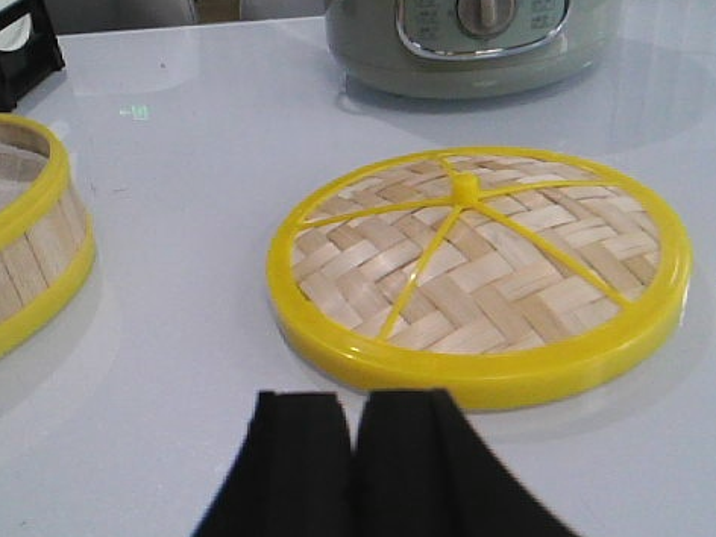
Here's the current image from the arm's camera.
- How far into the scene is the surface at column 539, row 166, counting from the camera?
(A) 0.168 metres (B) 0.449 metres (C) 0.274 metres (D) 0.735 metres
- B
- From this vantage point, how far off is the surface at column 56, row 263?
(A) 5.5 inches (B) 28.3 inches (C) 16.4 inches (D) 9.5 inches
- C
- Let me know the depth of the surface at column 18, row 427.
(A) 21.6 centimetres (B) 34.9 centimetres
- B
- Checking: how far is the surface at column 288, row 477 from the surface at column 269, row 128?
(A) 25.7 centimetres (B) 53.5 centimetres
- B
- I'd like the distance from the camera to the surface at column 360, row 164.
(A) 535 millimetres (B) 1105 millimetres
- A
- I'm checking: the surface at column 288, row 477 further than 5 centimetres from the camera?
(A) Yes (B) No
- A
